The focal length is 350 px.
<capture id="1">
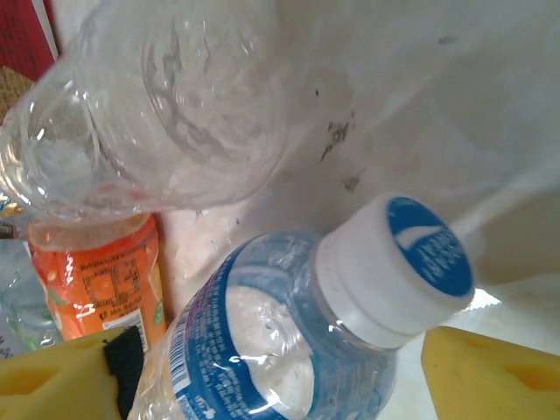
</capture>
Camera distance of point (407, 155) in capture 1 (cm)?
~10.1 cm
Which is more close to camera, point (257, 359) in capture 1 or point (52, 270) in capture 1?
point (257, 359) in capture 1
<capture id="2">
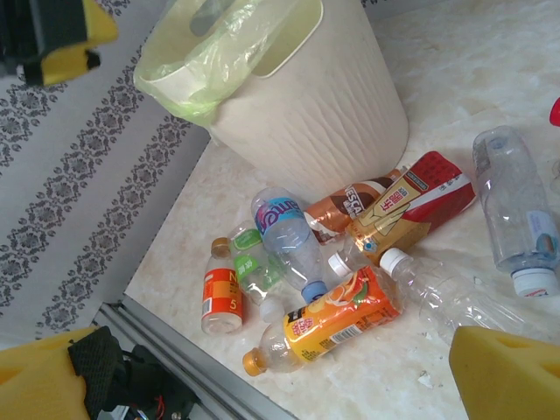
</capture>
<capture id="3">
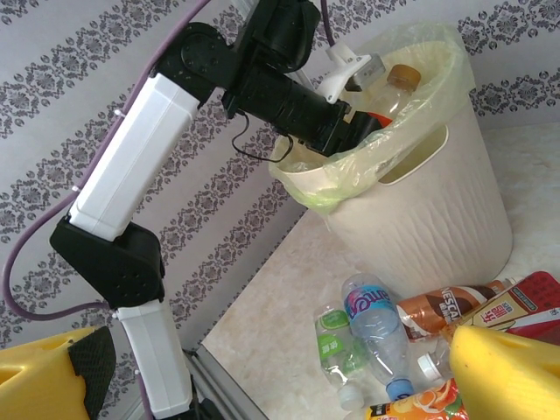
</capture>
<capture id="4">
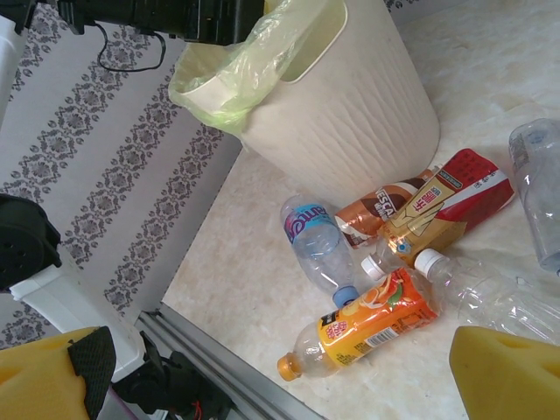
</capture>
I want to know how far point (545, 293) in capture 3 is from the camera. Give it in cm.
~37.0 cm
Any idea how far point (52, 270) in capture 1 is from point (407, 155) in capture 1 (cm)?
~16.2 cm
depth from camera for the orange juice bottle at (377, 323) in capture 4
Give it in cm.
~36.1 cm
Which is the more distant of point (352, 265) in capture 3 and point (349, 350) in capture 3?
point (352, 265) in capture 3
